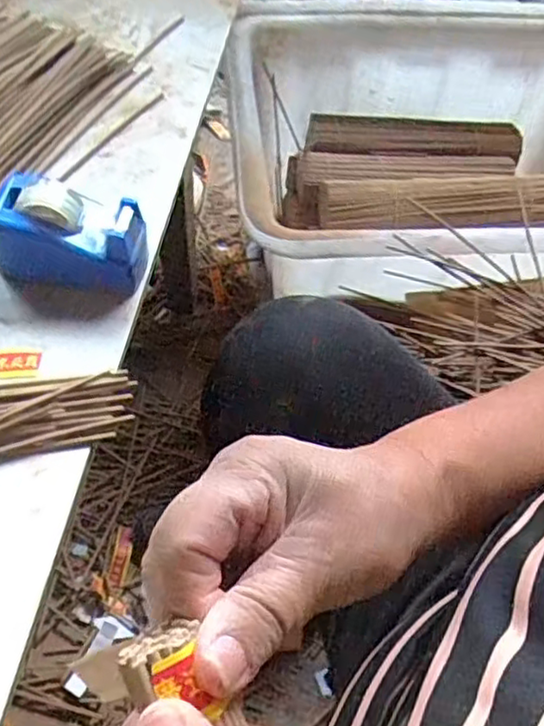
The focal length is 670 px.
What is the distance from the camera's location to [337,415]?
0.472 metres

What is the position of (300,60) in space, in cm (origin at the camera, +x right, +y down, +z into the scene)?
(3.9, -42.4, 94.9)

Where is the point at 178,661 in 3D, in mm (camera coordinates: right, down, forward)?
(-26, 81, 178)

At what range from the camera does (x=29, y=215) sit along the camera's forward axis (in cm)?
43.3

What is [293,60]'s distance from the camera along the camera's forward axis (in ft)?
3.115

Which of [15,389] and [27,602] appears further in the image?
[15,389]

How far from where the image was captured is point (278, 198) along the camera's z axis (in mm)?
1045

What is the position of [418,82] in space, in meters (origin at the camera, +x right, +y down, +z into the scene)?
(0.208, -0.400, 0.970)

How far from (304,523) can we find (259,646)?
0.130 ft

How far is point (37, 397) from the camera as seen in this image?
41.0 cm

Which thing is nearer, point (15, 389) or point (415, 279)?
point (15, 389)

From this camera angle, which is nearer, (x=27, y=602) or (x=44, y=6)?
(x=27, y=602)

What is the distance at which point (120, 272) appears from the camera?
1.460 feet

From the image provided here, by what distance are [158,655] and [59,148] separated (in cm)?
46.6

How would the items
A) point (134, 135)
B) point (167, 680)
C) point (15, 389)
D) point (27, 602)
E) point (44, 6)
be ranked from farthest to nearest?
1. point (44, 6)
2. point (134, 135)
3. point (15, 389)
4. point (27, 602)
5. point (167, 680)

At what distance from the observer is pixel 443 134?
0.968m

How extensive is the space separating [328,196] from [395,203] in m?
0.087

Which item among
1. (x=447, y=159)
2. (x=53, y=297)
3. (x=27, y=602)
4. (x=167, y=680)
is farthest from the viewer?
(x=447, y=159)

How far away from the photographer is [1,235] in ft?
1.423

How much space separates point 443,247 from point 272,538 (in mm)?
538

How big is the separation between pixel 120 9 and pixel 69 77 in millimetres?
150

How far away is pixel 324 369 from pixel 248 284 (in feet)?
1.947

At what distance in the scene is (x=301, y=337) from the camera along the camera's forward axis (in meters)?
0.451
